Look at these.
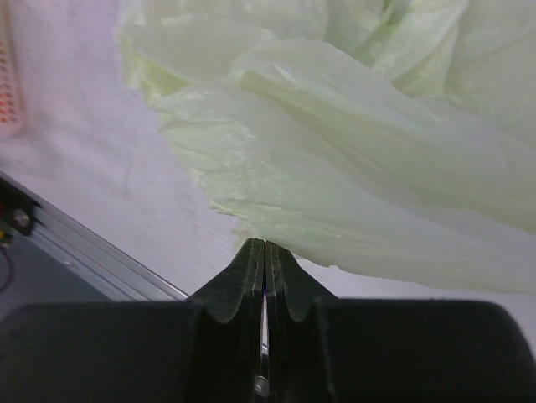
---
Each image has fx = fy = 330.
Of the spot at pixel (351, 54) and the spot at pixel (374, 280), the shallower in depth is the spot at pixel (351, 54).
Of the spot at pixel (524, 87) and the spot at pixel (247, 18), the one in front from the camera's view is the spot at pixel (524, 87).
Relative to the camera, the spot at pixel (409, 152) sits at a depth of 0.246 m.
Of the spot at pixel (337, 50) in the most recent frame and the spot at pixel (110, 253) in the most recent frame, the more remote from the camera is the spot at pixel (110, 253) in the most recent frame.
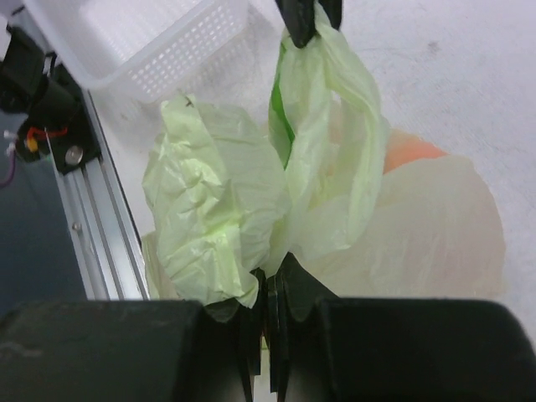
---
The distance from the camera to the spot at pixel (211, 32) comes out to 0.435 m.
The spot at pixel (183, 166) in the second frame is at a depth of 0.094 m.
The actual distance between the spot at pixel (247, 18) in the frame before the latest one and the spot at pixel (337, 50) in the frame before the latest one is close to 0.086 m.
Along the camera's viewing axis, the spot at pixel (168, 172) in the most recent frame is 0.097 m out.
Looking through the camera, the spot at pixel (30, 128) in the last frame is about 0.483 m away.
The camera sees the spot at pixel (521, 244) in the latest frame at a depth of 0.321 m.
